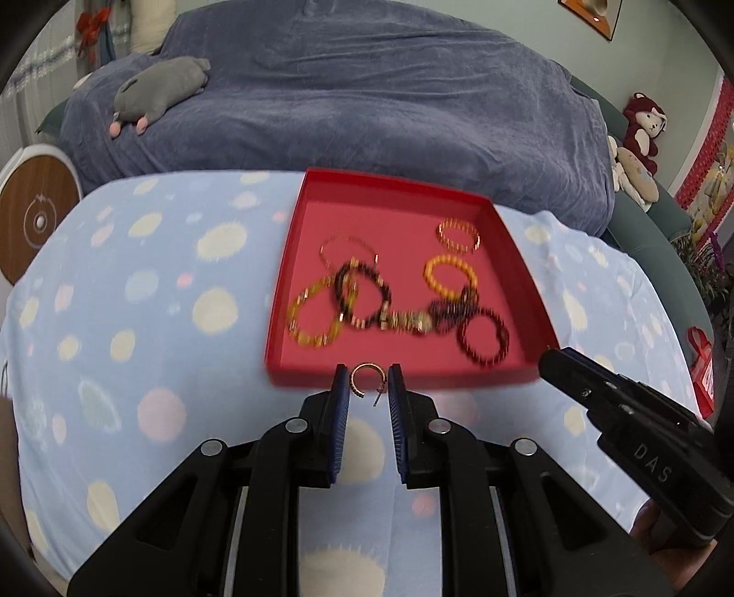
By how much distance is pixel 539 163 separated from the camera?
2.614ft

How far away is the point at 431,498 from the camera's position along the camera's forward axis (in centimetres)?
16.8

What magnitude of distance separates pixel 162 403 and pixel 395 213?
336 millimetres

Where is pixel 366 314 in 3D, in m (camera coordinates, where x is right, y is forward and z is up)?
(-0.001, 0.256, -0.015)

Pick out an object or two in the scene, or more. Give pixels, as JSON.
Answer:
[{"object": "red tray", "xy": [293, 257]}]

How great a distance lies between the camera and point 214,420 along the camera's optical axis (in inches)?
6.94

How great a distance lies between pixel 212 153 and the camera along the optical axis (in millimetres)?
660

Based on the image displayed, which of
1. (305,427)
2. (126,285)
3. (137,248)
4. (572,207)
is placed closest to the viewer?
(305,427)

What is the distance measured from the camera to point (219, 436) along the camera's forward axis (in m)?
0.170

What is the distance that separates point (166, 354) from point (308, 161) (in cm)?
68.4

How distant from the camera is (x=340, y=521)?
0.150 meters

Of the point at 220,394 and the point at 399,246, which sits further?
the point at 399,246

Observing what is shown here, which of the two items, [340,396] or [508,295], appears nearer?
[340,396]

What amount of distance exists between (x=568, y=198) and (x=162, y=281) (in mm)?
1200

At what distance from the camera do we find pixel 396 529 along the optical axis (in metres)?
0.151

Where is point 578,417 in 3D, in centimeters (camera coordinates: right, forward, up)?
(22.4, 21.8, -12.6)

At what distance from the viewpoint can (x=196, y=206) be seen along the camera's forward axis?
314 millimetres

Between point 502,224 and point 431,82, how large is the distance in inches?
36.81
